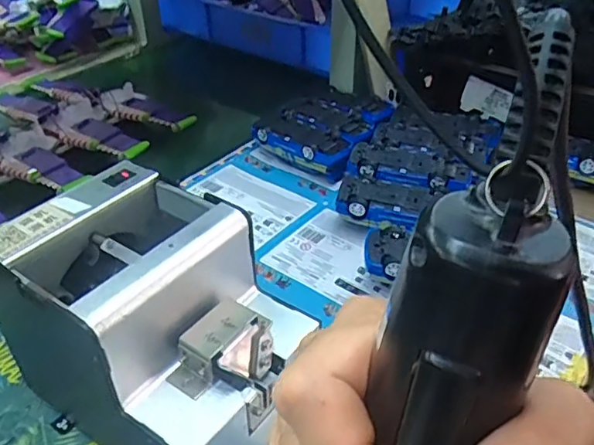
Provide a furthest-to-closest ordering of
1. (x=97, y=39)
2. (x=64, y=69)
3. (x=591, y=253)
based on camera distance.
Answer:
(x=97, y=39)
(x=64, y=69)
(x=591, y=253)

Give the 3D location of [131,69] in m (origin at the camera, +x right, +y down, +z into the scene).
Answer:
(-0.342, -0.318, 1.171)

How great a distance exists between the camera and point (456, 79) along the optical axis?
73.6 centimetres

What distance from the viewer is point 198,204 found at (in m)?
0.383

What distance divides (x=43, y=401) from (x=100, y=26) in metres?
0.806

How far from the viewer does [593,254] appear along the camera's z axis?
54.4 centimetres

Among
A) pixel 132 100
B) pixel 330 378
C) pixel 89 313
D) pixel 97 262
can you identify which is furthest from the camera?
pixel 132 100

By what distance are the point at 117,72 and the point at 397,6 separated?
578 mm

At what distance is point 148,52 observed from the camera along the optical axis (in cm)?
111.0

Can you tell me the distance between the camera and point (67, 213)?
361 millimetres

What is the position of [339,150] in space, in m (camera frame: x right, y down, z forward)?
(0.047, -0.081, 0.634)

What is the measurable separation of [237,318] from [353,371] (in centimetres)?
20.1

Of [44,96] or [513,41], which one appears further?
[44,96]

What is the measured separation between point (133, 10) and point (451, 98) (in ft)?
2.068

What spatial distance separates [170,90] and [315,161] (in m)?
0.637

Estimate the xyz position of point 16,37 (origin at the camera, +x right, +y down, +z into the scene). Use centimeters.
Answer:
(-49.9, -33.0, 100.7)

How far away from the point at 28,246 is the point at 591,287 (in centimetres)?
45.5

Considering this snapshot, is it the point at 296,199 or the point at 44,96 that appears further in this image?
the point at 44,96

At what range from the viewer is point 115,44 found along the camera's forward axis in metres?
1.036

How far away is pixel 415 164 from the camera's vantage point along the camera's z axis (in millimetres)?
607

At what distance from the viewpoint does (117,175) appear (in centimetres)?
39.7

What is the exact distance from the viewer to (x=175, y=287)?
14.16 inches

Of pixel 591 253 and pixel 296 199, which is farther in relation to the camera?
pixel 296 199
